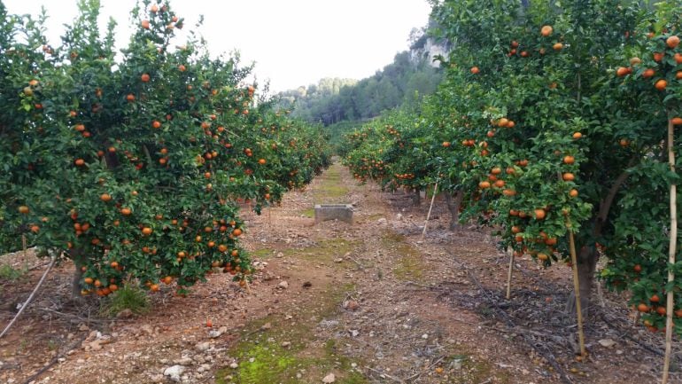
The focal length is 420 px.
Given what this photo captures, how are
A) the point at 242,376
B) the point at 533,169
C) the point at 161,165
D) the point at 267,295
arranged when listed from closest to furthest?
1. the point at 533,169
2. the point at 242,376
3. the point at 161,165
4. the point at 267,295

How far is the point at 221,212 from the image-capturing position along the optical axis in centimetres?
479

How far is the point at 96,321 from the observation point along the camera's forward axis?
4.97m

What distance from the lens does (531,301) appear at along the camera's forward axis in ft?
18.4

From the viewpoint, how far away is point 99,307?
5.27m

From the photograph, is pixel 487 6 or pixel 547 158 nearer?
pixel 547 158

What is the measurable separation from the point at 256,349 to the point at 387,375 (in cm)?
147

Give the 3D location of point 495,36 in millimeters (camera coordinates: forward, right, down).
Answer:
(4211, 1539, -1543)

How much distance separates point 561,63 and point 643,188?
135 centimetres

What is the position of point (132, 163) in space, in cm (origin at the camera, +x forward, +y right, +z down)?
(471, -233, -32)

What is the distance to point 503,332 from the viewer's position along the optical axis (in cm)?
479

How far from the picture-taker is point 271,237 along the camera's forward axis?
969 centimetres

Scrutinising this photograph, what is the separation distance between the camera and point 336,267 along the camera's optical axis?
7711mm

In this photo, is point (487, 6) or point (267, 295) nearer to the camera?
point (487, 6)

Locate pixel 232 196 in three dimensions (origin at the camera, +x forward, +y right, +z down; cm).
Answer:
(529, -136, 6)

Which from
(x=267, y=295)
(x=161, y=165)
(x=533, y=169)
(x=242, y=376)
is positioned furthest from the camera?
(x=267, y=295)

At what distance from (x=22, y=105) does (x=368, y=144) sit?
1350 centimetres

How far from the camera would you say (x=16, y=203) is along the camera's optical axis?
14.7 feet

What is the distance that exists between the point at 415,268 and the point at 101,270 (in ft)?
16.3

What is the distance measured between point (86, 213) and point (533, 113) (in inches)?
167

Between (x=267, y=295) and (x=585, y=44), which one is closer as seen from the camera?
(x=585, y=44)

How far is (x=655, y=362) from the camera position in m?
4.05

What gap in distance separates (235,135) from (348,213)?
6502 millimetres
